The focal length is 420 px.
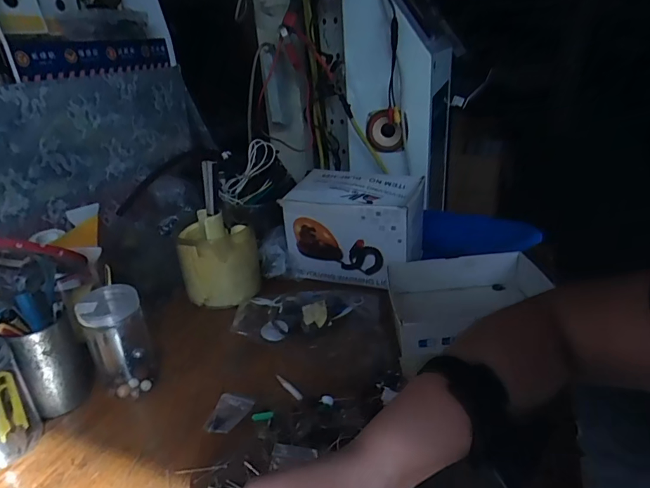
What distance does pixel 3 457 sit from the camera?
16.91 inches

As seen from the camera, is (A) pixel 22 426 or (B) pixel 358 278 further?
(B) pixel 358 278

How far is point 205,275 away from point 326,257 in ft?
0.624

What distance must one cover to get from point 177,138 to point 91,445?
0.583m

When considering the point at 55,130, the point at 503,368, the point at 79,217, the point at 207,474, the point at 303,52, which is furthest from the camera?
the point at 303,52

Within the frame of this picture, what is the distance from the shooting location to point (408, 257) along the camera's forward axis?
641mm

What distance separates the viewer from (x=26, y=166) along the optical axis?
594mm

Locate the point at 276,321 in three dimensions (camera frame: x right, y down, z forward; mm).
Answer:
(-69, 110, 602)

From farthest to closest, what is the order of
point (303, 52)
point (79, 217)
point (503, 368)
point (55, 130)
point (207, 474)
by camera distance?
point (303, 52), point (55, 130), point (79, 217), point (207, 474), point (503, 368)

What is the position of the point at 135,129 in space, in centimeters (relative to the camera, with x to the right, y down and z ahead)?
(-33.8, -20.4, 76.1)

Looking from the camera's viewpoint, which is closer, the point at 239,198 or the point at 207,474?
the point at 207,474

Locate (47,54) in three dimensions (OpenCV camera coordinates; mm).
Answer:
(-408, -278, 625)

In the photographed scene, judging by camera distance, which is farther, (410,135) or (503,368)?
(410,135)

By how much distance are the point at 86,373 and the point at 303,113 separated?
0.573 meters

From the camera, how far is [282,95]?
78.2 centimetres

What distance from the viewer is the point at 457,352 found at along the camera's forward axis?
330 millimetres

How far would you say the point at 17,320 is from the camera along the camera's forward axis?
0.468 meters

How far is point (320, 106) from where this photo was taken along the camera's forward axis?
2.685ft

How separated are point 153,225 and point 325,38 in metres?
0.471

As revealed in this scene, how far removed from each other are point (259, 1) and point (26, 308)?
636 millimetres

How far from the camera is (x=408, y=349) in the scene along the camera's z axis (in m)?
0.521

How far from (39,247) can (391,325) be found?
0.417m

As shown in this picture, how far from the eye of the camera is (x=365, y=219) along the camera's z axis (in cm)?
62.4
